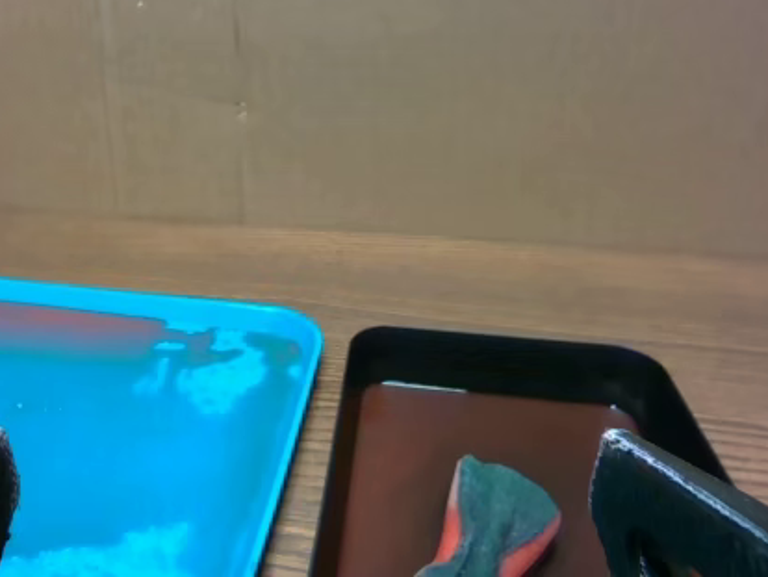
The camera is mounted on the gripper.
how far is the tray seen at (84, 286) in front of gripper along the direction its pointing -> 15 inches
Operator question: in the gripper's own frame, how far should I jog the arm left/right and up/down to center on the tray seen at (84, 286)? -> left: 7 inches, down: 7 inches
